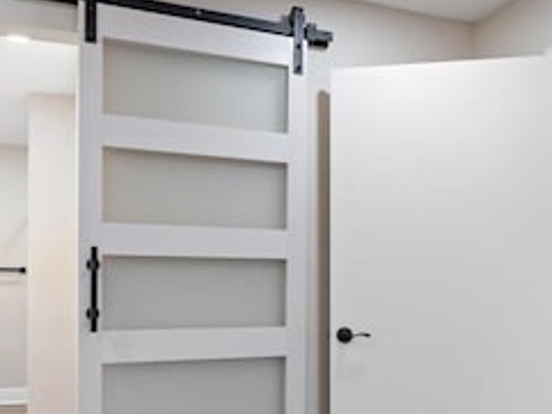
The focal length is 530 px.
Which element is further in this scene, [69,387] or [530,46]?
[69,387]

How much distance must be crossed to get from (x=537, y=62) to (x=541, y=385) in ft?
4.47

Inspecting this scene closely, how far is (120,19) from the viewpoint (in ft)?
7.39

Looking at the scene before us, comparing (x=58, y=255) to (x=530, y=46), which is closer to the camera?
(x=530, y=46)

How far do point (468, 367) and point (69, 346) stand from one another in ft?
9.32

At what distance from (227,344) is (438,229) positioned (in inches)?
41.2

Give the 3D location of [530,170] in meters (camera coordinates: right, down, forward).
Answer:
(1.07, -0.13, 2.33)

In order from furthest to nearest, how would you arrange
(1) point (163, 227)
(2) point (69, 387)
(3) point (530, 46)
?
(2) point (69, 387) → (3) point (530, 46) → (1) point (163, 227)

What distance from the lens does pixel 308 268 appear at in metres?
2.48

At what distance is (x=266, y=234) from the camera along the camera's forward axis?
2360 millimetres

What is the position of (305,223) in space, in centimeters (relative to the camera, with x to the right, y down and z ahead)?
(13, 10, 245)

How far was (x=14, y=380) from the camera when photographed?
16.6 ft

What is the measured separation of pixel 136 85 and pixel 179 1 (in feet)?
1.40

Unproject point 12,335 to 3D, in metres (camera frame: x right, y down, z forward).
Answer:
(-2.65, 1.33, 5.15)

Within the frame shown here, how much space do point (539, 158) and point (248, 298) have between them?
4.51 ft

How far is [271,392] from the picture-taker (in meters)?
2.32

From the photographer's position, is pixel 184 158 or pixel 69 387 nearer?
pixel 184 158

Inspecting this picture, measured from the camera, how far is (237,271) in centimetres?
234

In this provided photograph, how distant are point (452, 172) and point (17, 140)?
174 inches

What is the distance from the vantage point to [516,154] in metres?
2.34

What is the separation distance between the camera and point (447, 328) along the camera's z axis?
7.51ft

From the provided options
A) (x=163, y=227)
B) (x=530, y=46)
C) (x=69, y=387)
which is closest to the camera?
(x=163, y=227)

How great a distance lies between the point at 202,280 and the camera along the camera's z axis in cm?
228
